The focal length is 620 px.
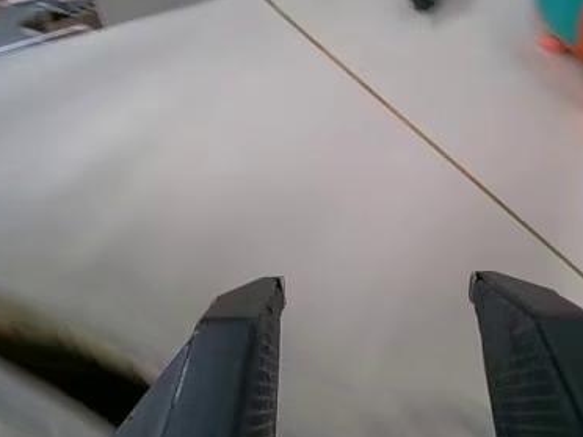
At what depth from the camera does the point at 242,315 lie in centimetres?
7.9

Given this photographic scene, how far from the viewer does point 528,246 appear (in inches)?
13.10

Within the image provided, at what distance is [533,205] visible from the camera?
1.186 feet

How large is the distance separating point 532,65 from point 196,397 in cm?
49.8

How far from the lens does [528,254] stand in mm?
327

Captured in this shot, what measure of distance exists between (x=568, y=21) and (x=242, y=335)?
1.515 feet

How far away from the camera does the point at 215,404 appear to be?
0.215 ft

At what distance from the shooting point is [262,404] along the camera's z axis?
0.071 meters

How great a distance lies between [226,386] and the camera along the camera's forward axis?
67 mm

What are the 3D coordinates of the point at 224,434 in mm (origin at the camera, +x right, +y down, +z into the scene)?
(-7, 22, 62)

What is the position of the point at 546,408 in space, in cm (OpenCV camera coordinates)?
(2.8, 2.1, 6.5)

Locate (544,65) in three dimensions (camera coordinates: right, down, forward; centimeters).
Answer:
(20.7, -12.6, 49.2)

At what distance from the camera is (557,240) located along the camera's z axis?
33.5 centimetres

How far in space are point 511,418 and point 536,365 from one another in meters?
0.012

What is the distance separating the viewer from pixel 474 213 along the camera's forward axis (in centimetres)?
36.2
